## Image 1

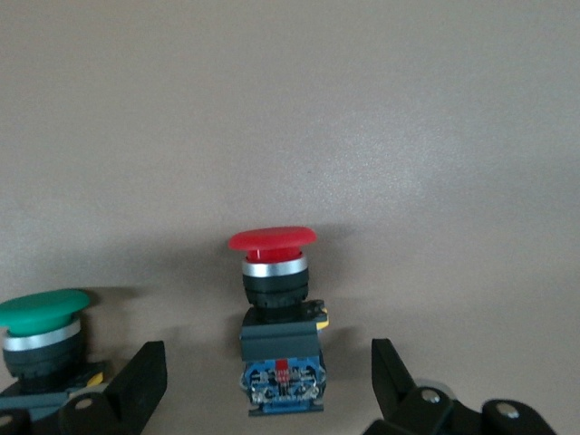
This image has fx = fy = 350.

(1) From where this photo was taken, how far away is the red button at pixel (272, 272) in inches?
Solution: 5.9 inches
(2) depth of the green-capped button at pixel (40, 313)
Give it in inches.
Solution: 5.9 inches
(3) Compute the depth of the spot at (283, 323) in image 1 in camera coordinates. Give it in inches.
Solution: 6.0 inches
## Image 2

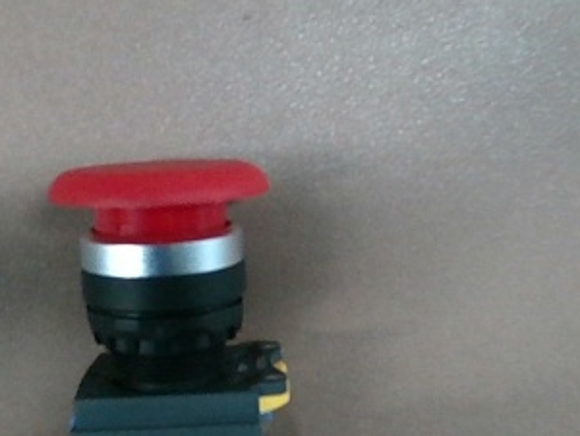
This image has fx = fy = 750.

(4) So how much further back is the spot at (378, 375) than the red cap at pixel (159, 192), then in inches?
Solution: 1.2 inches
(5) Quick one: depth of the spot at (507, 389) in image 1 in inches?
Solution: 6.8 inches
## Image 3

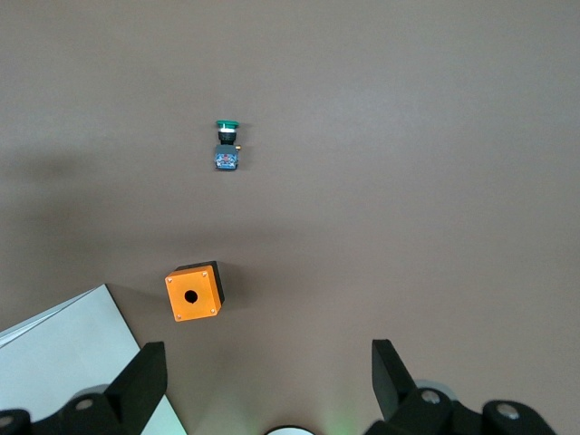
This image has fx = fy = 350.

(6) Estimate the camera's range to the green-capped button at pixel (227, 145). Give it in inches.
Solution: 22.4 inches
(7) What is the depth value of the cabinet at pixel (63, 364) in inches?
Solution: 18.5 inches
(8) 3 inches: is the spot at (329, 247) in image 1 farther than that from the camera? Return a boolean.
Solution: True
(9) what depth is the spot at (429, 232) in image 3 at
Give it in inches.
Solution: 24.0 inches
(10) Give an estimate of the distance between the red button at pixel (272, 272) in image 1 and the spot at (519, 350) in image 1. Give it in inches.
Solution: 5.2 inches
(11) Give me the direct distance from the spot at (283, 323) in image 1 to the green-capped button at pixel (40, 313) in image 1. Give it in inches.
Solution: 4.1 inches
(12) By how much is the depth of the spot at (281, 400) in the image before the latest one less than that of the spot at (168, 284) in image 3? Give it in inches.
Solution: 17.1 inches
